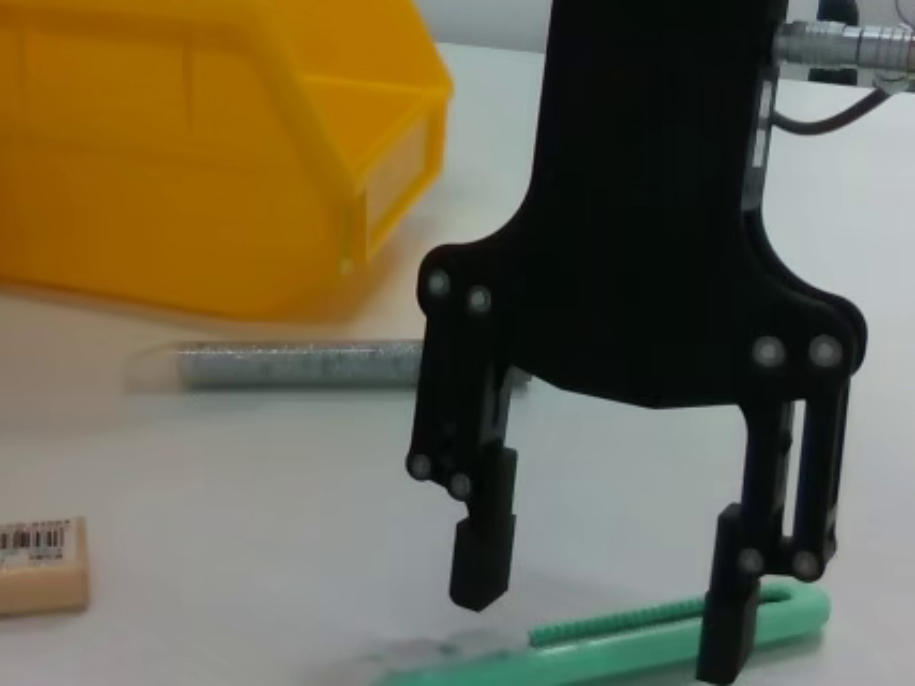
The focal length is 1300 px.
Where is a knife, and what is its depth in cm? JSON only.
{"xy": [643, 644], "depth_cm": 29.4}
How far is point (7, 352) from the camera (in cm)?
43.8
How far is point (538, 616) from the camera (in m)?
0.311
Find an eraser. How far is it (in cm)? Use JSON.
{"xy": [20, 564], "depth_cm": 30.7}
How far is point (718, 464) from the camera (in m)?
0.377
